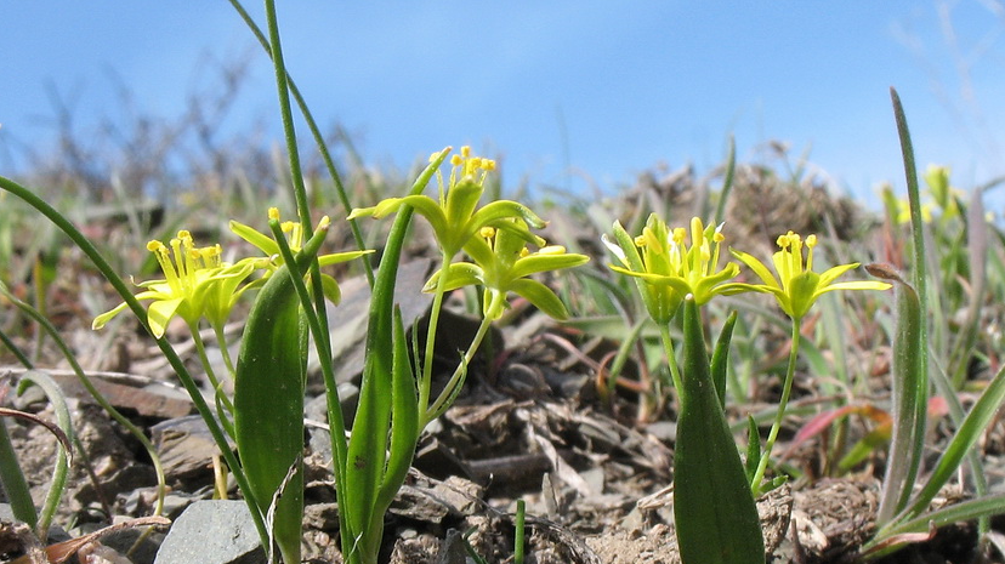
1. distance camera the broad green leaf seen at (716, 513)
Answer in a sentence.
I'd say 14.4 centimeters.
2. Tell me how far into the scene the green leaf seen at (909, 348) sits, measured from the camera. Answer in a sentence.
Its depth is about 18.6 centimeters.
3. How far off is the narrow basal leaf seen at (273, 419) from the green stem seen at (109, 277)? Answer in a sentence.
My estimate is 2.5 centimeters.
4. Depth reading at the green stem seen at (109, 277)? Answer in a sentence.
I'd estimate 14.1 centimeters.
